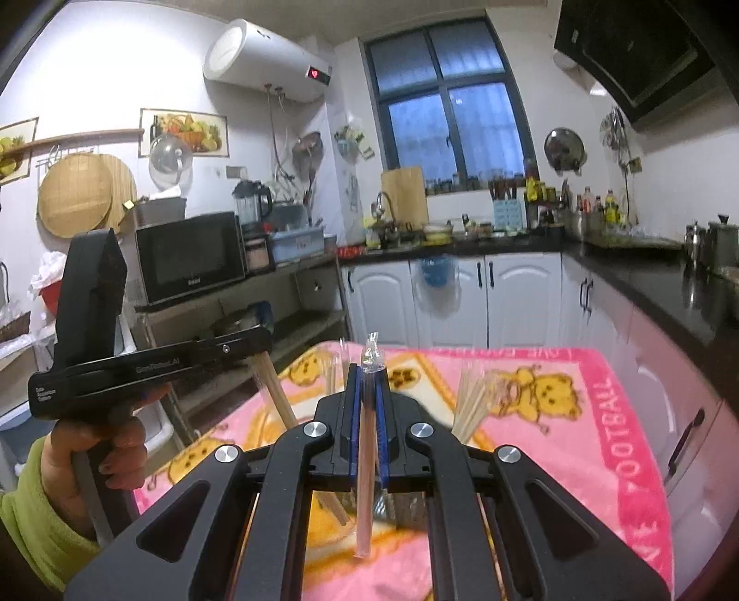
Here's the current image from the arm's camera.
Prompt: How far away does the dark green utensil basket at <406, 509> sit from the point where this was shot in mm? Answer in JSON.
Response: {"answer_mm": 247}

Prompt: Given 800 mm, is pixel <471, 183> nearer the camera than that? Answer in JSON.
Response: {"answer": false}

Prompt: How much farther into the scene does pixel <202, 296> lie than pixel <526, 359> in mm? Answer in JSON.
Response: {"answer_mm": 319}

Prompt: Which is further off, pixel <216, 352> or the microwave at <191, 257>? Answer in JSON.
Response: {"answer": "microwave at <191, 257>"}

Prompt: Depth order question: does pixel <351, 200> come after pixel <516, 435> going away from the camera? Answer in JSON.
Response: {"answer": true}

Prompt: is the camera less than 1200 mm away from pixel <457, 134>
Answer in JSON.
Response: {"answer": false}

